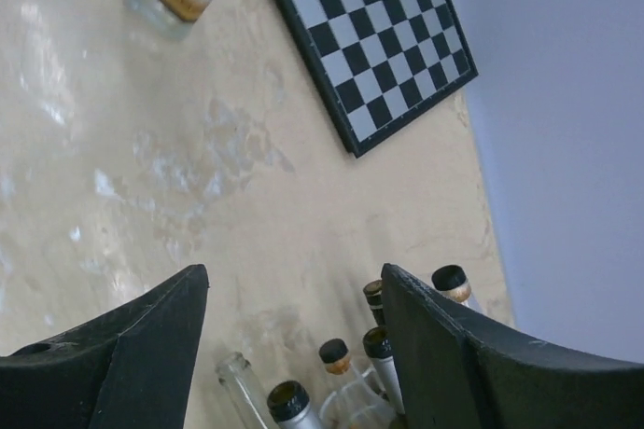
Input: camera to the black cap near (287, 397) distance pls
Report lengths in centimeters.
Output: About 27 centimeters.
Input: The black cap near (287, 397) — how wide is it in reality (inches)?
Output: About 1 inch.
